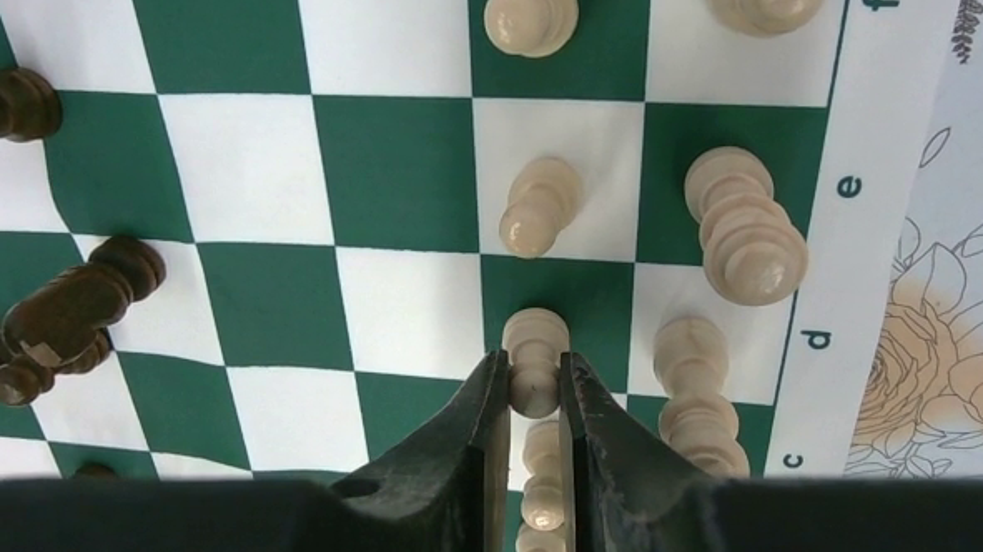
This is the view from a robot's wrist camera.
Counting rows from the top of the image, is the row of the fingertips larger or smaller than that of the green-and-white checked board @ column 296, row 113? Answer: larger
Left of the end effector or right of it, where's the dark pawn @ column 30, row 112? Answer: left
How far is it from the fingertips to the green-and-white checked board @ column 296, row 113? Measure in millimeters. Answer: 80 millimeters
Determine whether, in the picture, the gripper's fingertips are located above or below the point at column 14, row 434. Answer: above
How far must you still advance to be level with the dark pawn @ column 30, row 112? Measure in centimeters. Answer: 4.7 centimeters
